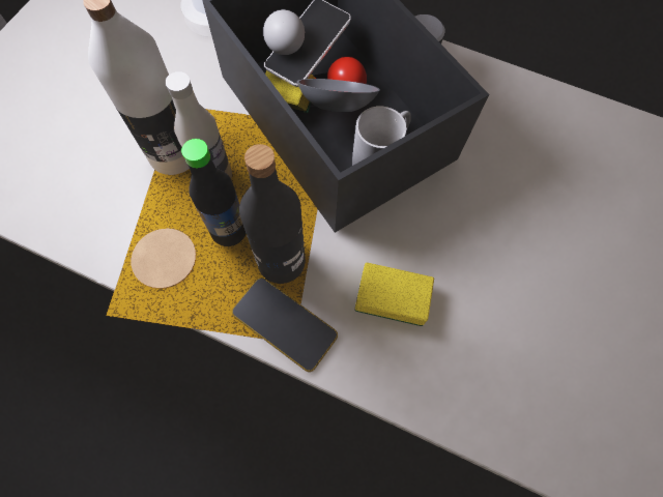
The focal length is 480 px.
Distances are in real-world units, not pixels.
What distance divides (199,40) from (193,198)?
449mm

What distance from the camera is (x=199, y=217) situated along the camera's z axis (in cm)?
79.2

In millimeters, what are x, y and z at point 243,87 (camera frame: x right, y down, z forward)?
(-146, -269, 804)

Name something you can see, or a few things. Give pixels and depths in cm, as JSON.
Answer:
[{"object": "bowl", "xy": [337, 97], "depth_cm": 70.9}, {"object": "bottle", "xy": [271, 218], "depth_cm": 56.1}, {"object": "sponge", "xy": [395, 294], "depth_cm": 71.2}, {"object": "ball", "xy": [284, 32], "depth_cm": 74.8}]

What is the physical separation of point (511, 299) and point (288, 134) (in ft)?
1.405

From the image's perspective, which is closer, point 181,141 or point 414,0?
point 181,141

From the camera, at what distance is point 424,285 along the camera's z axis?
71.8 cm

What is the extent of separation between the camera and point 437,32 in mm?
794

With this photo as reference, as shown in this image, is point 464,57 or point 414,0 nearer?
point 464,57

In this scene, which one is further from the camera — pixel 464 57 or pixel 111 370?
pixel 111 370

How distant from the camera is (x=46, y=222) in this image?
0.783 meters

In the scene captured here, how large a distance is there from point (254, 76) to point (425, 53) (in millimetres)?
269

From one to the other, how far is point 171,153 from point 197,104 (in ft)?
0.489

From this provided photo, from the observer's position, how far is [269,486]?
4.048 ft

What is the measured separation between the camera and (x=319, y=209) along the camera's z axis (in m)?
0.794

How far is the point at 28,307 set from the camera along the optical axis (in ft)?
4.573

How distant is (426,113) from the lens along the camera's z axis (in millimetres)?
840

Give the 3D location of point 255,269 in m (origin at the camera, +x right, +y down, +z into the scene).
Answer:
(-0.120, 0.034, 0.760)
